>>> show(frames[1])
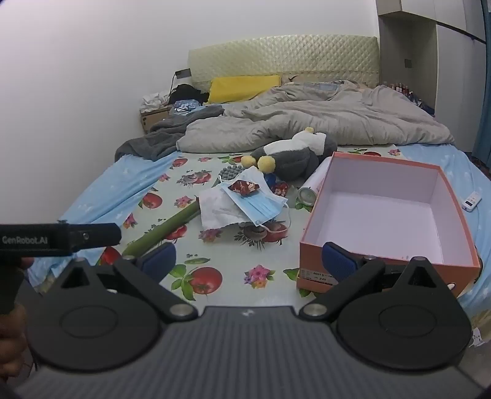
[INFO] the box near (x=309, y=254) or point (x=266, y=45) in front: box near (x=309, y=254)
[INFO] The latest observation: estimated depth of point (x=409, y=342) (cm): 3.5
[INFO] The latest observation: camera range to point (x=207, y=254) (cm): 47.8
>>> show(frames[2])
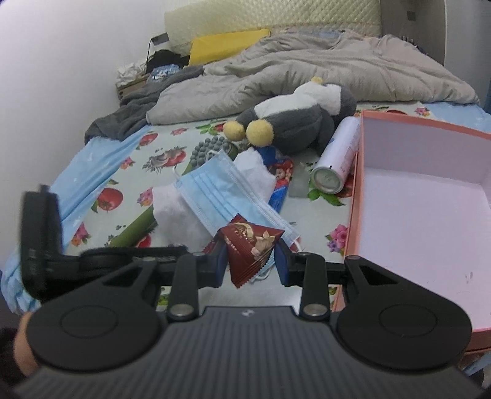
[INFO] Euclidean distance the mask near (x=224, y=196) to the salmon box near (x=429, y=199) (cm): 34.6
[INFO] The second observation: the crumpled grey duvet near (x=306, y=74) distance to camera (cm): 58.3
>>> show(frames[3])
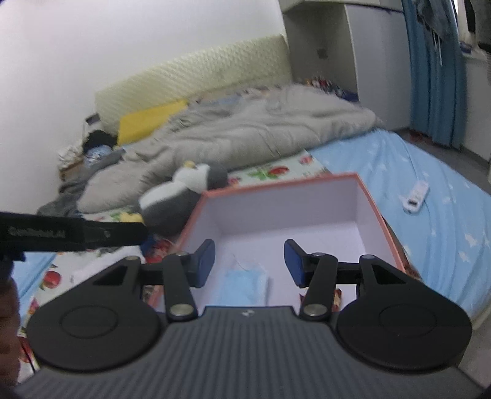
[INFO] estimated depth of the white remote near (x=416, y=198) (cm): 42.9
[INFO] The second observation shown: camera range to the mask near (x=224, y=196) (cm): 31.8
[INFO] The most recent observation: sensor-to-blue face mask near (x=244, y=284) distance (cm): 37.8
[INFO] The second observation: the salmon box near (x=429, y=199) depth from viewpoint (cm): 30.3
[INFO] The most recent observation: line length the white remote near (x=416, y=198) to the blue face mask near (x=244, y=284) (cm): 42.8
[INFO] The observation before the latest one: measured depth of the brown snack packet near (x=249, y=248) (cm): 13.1
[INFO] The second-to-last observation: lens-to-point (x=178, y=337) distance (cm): 4.5
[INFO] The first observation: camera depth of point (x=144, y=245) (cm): 49.4
